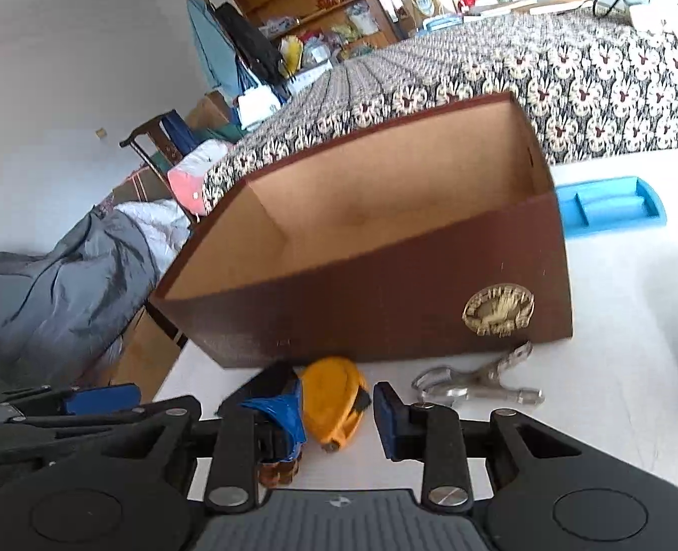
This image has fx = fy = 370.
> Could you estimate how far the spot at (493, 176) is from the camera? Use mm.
349 mm
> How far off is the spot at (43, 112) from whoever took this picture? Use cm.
174 cm
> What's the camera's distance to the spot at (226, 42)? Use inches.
73 in
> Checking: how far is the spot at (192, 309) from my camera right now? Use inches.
10 in
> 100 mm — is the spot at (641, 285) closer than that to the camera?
nope
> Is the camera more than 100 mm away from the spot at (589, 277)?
yep
